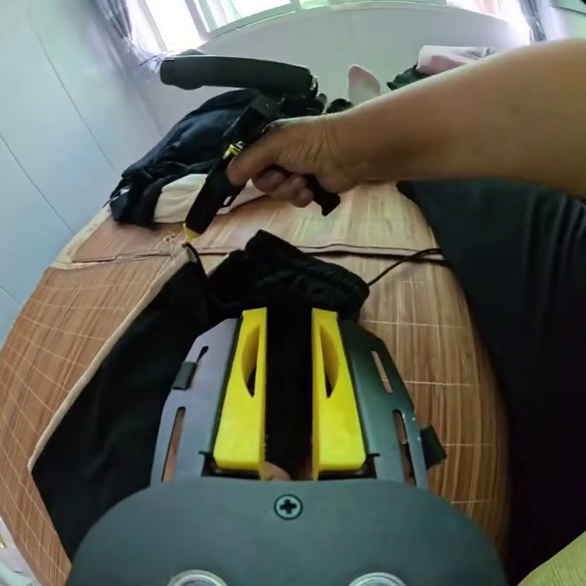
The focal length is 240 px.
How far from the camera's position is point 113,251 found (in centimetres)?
70.8

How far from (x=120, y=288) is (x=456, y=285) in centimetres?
75.0

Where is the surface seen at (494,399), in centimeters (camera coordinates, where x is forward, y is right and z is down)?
(23.3, 26.6, 13.1)

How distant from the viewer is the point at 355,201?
1.835 feet

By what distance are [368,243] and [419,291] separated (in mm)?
142

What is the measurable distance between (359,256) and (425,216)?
187 mm

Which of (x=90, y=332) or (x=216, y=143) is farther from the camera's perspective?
(x=216, y=143)

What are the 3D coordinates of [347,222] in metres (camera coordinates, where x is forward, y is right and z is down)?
(0.510, 0.117, -0.154)

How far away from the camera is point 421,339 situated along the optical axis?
1.016ft

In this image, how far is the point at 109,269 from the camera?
24.98 inches

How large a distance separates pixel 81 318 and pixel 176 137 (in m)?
0.84

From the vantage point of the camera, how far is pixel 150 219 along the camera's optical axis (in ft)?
2.31

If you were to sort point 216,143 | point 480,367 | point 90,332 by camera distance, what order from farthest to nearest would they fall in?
point 216,143, point 90,332, point 480,367

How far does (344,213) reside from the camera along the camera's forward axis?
533 mm

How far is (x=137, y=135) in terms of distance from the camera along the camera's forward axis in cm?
176.5

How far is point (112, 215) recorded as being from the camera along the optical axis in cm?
90.4

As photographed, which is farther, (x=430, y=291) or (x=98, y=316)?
(x=98, y=316)

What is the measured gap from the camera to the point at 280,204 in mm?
613

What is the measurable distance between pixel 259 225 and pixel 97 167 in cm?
200.5

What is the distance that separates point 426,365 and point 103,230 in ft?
4.06

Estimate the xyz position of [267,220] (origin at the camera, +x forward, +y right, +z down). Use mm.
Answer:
(580, -63, -177)

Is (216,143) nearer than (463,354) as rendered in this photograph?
No

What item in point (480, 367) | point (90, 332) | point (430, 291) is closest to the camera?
point (480, 367)
